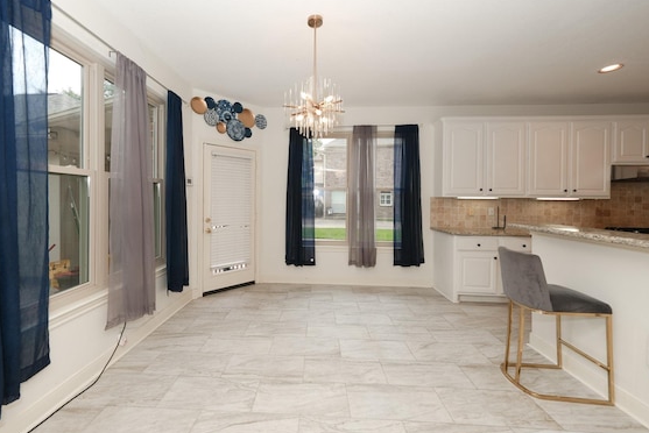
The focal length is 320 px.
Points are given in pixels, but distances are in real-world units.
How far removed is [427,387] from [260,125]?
3.98 m

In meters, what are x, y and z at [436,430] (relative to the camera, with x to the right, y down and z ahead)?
(0.62, 1.19, 1.83)

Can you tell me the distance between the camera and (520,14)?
2573 millimetres

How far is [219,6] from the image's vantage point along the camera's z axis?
2367 millimetres

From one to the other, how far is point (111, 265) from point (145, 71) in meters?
1.76

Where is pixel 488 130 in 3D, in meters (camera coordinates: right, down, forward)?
(2.17, -1.14, 4.48)

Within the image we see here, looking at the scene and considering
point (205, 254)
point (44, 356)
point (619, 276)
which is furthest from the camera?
point (205, 254)

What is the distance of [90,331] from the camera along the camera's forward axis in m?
2.20

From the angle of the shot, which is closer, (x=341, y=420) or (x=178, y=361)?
(x=341, y=420)

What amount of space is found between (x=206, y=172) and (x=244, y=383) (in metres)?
2.88

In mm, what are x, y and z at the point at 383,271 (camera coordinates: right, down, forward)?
(890, 845, 4989)

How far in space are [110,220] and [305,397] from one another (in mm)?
1928

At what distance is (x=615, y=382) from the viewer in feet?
7.06

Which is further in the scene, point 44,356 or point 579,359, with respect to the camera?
point 579,359

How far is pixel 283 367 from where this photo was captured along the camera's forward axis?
8.08ft

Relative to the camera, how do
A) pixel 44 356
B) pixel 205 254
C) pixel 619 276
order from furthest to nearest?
pixel 205 254
pixel 619 276
pixel 44 356

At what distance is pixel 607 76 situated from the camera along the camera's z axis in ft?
12.6

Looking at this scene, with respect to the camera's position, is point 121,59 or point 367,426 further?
point 121,59

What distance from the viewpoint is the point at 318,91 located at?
4.00 metres

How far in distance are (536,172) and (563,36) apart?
199cm

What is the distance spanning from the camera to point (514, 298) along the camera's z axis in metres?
2.32

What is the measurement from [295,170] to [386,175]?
1.38 m

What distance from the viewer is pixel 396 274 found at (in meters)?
4.98
